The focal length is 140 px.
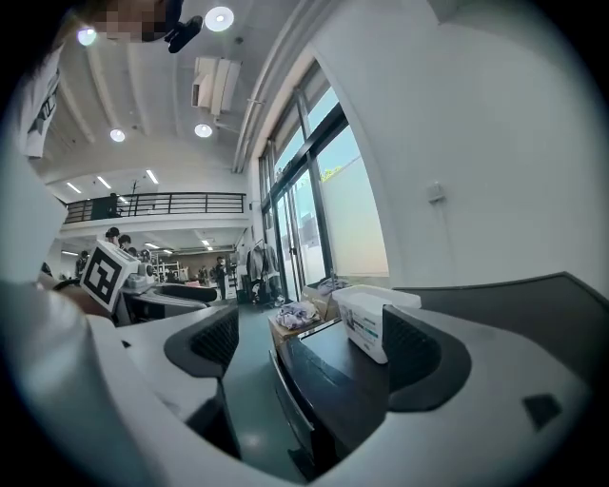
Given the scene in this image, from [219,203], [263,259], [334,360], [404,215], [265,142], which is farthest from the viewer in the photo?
[219,203]

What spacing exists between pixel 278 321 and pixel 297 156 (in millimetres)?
2326

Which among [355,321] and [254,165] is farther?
[254,165]

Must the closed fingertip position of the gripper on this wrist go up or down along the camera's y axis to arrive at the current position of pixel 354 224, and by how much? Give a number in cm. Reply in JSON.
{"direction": "up", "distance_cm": 21.2}

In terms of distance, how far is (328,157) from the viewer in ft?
5.63

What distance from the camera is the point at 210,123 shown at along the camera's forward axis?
3004 mm

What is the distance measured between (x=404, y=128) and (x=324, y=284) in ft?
4.55

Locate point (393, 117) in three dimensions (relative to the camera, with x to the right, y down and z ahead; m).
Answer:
(0.576, -0.820, 0.702)

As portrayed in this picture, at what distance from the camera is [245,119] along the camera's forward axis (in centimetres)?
290.1

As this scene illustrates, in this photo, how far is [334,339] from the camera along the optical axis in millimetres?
269

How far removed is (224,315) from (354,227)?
1519 millimetres

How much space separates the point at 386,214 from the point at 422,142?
50.2cm

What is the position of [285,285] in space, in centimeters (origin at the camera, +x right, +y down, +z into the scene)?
(-49.6, 105.9, 312.0)

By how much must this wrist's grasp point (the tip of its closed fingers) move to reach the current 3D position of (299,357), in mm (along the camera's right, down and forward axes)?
(-9, 170, 118)

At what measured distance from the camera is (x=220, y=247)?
4397 millimetres

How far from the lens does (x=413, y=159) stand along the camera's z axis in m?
0.67

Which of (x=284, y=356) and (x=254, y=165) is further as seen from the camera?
(x=254, y=165)

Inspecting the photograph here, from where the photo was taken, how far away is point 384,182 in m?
0.85

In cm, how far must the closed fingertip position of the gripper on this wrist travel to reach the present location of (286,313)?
120.7

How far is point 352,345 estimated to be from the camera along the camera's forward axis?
0.23 metres

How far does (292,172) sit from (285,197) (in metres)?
0.56

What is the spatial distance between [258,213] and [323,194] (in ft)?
9.02

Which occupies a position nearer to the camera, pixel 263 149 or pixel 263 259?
pixel 263 259

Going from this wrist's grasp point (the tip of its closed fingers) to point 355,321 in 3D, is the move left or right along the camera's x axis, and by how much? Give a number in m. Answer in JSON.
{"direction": "right", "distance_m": 0.087}

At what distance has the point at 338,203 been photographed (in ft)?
5.41

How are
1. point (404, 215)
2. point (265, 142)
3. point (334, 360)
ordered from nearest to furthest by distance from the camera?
point (334, 360) < point (404, 215) < point (265, 142)

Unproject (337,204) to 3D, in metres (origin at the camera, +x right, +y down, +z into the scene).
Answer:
(0.352, -0.408, 1.667)
